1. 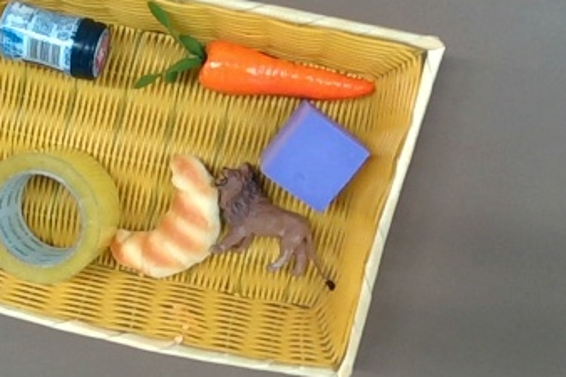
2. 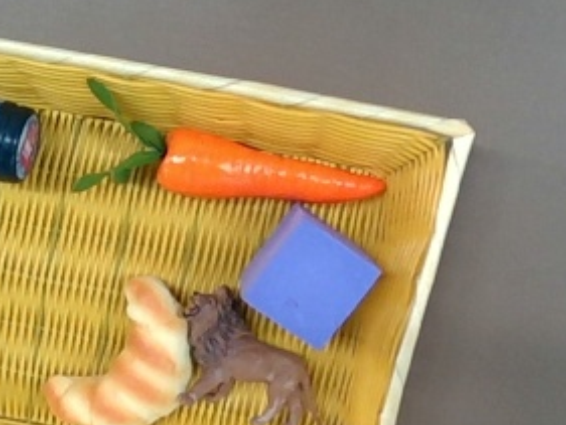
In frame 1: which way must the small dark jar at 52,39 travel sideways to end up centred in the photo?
right
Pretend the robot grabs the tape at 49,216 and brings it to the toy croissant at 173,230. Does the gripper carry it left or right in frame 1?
right
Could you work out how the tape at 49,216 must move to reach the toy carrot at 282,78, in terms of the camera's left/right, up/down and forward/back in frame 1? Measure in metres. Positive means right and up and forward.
0.210, 0.116, -0.068
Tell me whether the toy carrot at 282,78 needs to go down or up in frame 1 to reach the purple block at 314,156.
down
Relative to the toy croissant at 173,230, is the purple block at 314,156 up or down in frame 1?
up
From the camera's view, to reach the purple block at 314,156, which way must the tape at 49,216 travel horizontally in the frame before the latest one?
right
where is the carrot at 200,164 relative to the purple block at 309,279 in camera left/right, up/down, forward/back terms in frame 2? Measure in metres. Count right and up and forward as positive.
-0.066, 0.070, 0.010
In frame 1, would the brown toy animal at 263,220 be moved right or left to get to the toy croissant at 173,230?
left
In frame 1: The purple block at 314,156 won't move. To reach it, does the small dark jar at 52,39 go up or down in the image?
down
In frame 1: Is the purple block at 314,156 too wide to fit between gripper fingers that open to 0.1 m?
nope
